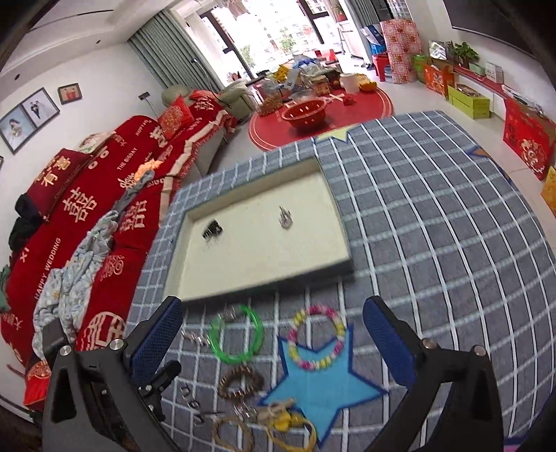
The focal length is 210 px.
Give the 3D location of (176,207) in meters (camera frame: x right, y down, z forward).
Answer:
(-0.262, -0.083, 0.540)

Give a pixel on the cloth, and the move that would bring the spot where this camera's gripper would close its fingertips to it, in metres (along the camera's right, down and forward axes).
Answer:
(320, 382), offset (0.047, 0.110, 0.047)

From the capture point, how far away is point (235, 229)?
362 mm

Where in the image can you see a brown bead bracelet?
[240,381]

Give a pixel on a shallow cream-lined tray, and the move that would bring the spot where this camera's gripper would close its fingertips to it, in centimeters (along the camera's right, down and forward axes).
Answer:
(264, 285), offset (-1.0, 1.8, 11.0)

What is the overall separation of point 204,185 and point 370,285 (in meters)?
0.470

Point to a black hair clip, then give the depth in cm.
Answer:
(212, 228), 36.9 cm

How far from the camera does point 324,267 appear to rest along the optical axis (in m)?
0.215

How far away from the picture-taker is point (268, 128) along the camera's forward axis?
884mm

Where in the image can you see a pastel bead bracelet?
[317,338]

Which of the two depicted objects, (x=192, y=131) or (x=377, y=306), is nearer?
(x=377, y=306)

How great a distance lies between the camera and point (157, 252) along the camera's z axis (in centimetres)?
45.5

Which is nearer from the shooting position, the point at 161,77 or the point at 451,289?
the point at 451,289

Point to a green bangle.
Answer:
[237,333]

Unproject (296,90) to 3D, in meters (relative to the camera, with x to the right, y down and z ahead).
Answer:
(0.137, -0.809, 0.975)

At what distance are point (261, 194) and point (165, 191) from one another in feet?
3.122

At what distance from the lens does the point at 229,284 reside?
11.79 inches

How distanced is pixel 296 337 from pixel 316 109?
0.819 metres

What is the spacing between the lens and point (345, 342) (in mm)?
190

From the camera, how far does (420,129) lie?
12.15 inches

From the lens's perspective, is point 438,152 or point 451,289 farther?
point 438,152

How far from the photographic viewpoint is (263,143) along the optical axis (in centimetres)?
80.5

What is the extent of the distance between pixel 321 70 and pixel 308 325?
128.7cm
